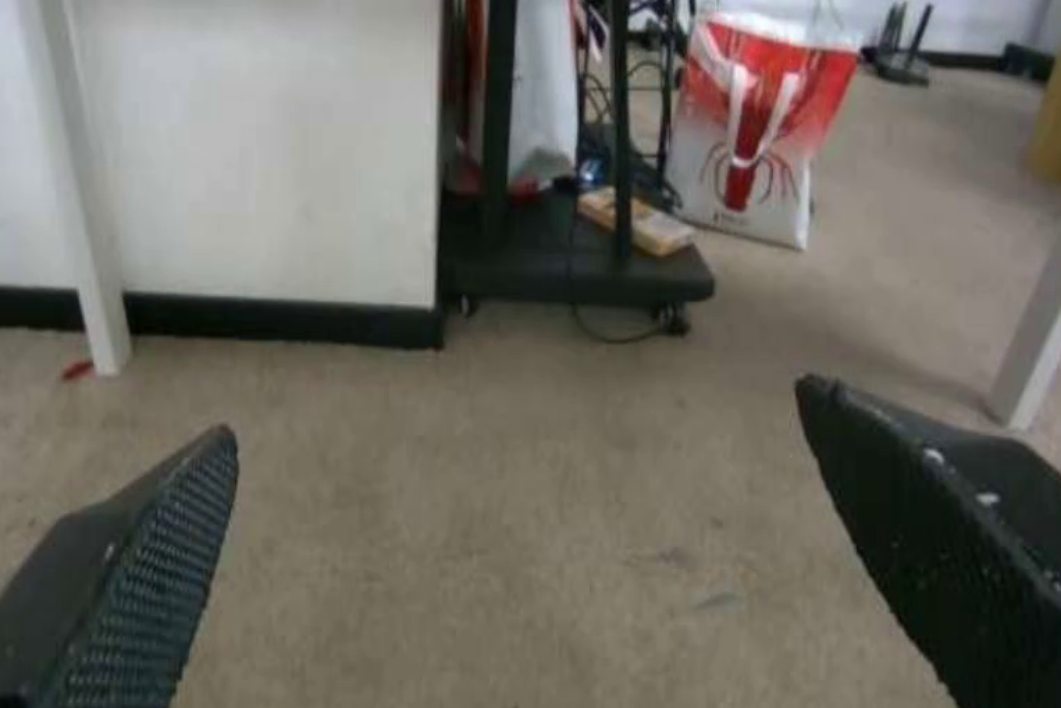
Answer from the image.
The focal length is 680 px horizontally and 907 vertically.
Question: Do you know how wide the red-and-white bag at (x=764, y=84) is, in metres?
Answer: 0.253 metres

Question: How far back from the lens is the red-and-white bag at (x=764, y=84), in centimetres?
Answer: 120.0 centimetres

